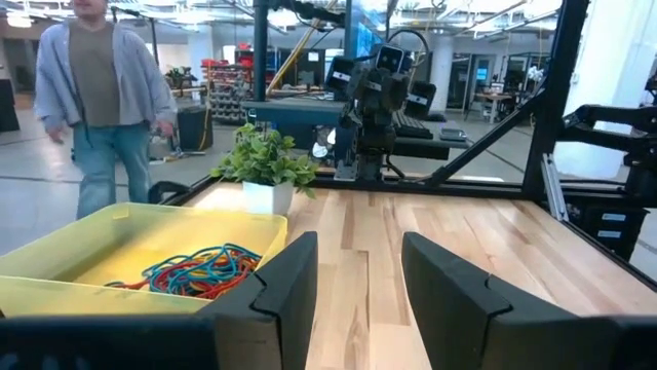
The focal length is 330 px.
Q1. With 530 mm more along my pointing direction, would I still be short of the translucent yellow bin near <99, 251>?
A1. no

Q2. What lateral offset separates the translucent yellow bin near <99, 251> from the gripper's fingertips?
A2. 282 mm left, approximately.

